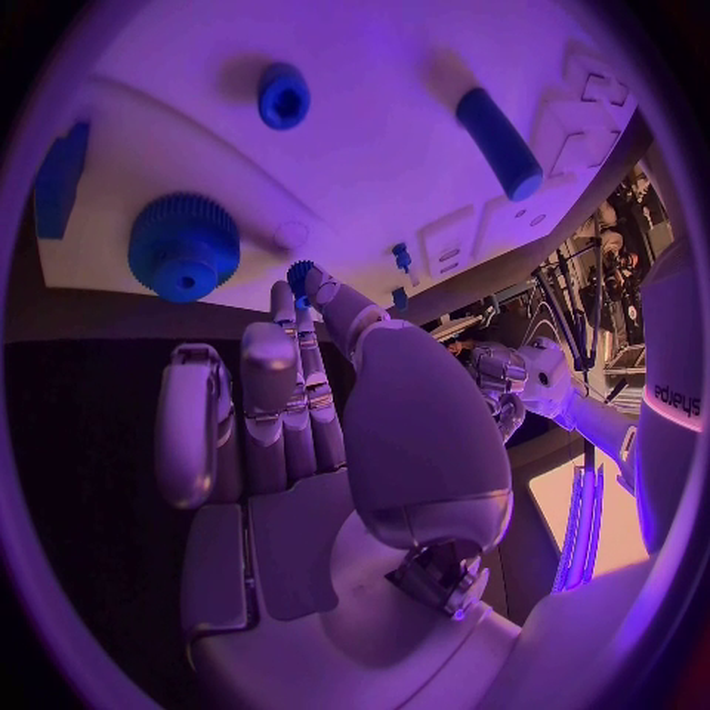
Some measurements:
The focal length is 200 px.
Given pixel <440, 198> and the large blue gear at <182, 246>, return the one farther from the camera. -> Pixel <440, 198>.
What is the distance between the camera and pixel <426, 247>? -> Around 17 centimeters.
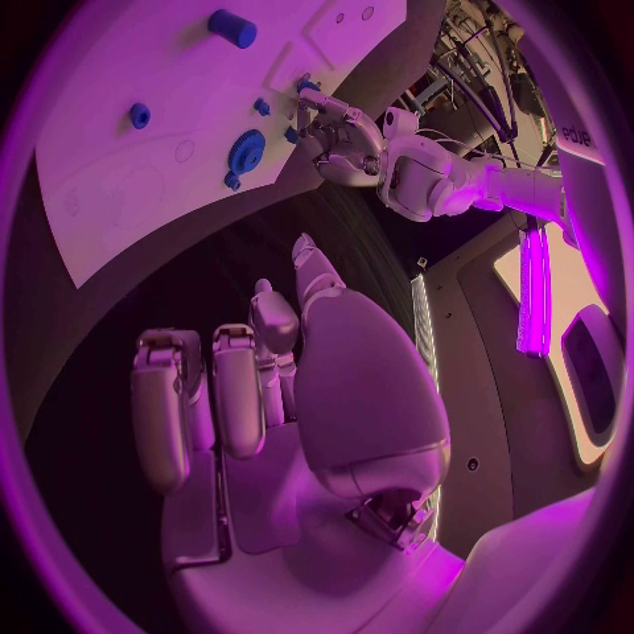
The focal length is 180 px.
Given pixel <383, 252> and the blue gear at <245, 155>, return the one farther from the camera. -> Pixel <383, 252>.
What is the distance between the camera and pixel <400, 287>? -> Around 219 centimeters.
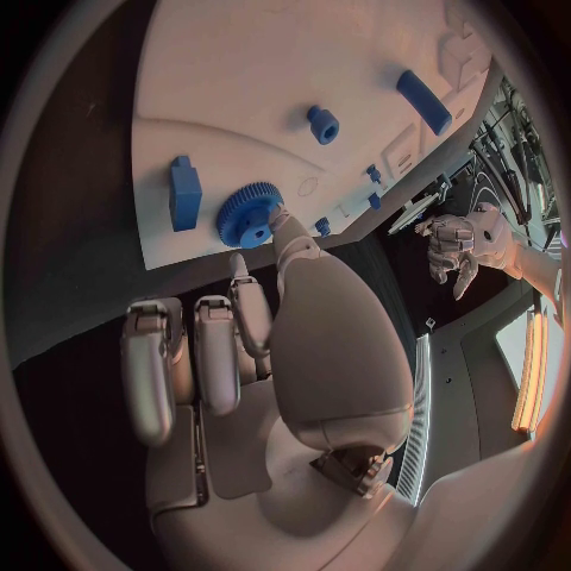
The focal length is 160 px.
Given pixel <218, 138> and pixel <283, 196>, return the one farther from the camera. -> Pixel <283, 196>.
What is the distance between the camera and the blue block at <183, 194>? -> Around 6 centimeters.
